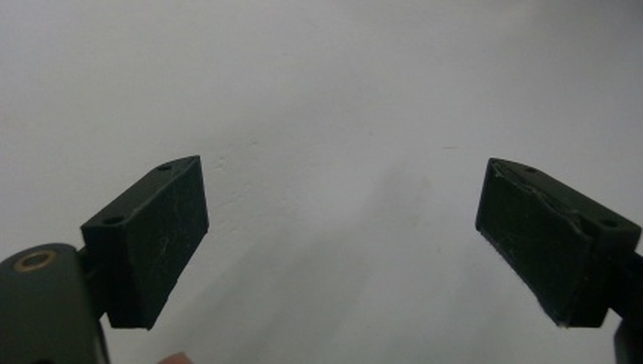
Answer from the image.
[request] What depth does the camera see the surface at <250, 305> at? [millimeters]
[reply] 124 millimeters or so.
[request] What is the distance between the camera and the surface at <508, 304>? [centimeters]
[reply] Around 12.8 centimeters.
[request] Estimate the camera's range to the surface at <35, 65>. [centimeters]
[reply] Maybe 17.5 centimeters.
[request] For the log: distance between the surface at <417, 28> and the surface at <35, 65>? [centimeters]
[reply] I'd say 21.7 centimeters.
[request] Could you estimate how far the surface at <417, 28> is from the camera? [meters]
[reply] 0.202 meters.
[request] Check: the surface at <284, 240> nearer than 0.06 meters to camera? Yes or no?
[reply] No
